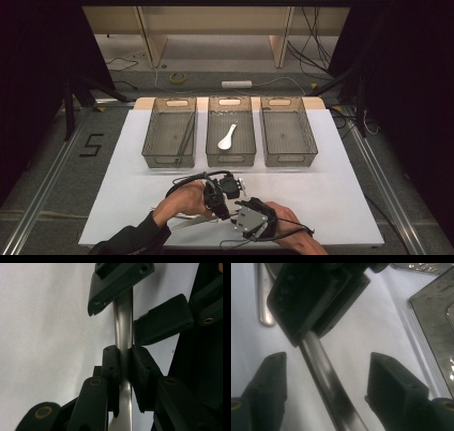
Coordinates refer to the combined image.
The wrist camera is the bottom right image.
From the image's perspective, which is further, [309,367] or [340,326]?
[340,326]

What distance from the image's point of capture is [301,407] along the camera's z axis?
0.439ft

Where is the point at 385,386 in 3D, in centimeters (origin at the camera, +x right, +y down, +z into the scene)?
(1.7, 1.6, 8.8)

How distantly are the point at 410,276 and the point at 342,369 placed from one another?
0.183 metres

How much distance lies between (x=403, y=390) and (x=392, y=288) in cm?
19.9

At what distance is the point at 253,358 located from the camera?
128 mm

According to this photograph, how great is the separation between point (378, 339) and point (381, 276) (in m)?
0.086

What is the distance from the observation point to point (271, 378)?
72mm

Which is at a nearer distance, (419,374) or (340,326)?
(340,326)

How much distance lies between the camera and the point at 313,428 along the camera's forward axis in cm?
13.3

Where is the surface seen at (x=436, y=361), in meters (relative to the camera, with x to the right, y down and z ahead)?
(0.096, 0.015, 0.236)

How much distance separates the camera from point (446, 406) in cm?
7.0

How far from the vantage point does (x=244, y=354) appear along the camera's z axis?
126mm

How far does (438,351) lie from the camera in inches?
9.21

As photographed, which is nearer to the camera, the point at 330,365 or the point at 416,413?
the point at 416,413

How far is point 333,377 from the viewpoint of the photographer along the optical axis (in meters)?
0.092

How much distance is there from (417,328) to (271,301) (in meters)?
0.194
